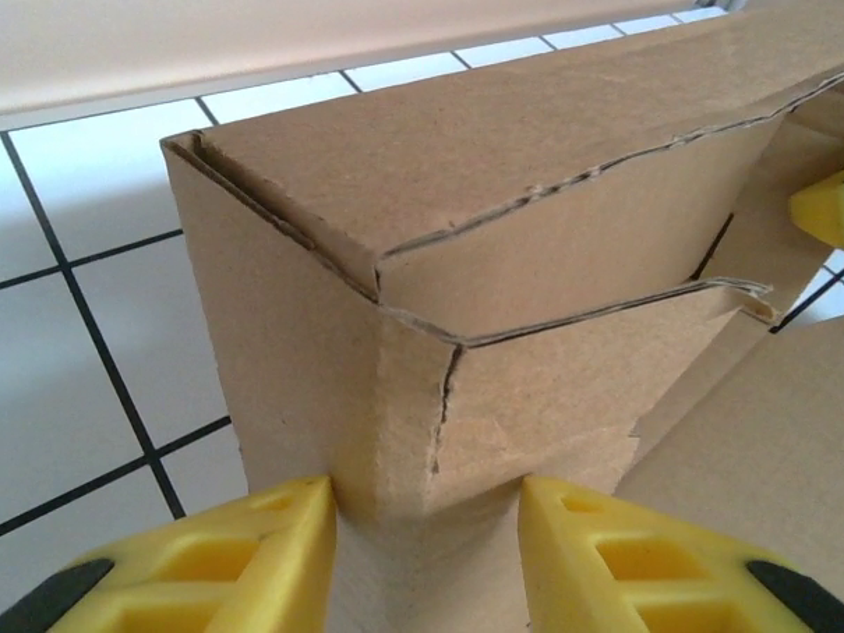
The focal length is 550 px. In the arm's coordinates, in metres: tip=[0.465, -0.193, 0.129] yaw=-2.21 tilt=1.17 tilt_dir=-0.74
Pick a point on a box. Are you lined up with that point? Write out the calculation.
Box: at (426, 361)
Going straight down, the gripper lands at: (426, 502)
Error right in the picture: about -0.009 m
Error up in the picture: about 0.001 m
Picture right, in the arm's axes = (cos(yaw), sin(yaw)) = (cos(-2.21), sin(-2.21)) = (-0.597, -0.803)
Picture up, in the arm's axes = (-sin(yaw), cos(yaw)) = (0.803, -0.597)
Move = error right * picture right + error up * picture up = -0.009 * (-0.597, -0.803) + 0.001 * (0.803, -0.597) = (0.006, 0.007) m
Target = tip + move = (0.465, -0.193) + (0.006, 0.007) = (0.471, -0.186) m
Length of the move = sqrt(0.006^2 + 0.007^2) = 0.009 m
Lined up (within 0.02 m)? 0.009 < 0.02, so yes
